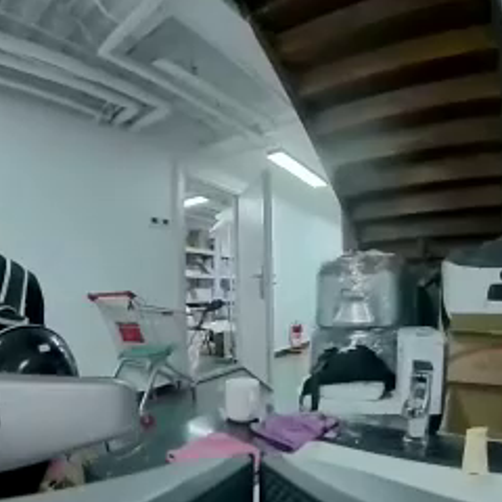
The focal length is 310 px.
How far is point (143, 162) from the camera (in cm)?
241.5
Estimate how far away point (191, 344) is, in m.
4.392
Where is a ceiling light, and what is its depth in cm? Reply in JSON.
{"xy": [281, 160], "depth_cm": 311.1}
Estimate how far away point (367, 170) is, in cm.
218.1
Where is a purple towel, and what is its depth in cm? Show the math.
Position in the image: (287, 431)
Edge pixels: (256, 434), (331, 430)
Size in the image = sqrt((331 - 256)^2 + (434 - 430)^2) = 75 px
True size ≈ 16.5 cm
Distance from the camera = focal length * true size / size in the image = 310 * 16.5 / 75 = 68.2 cm
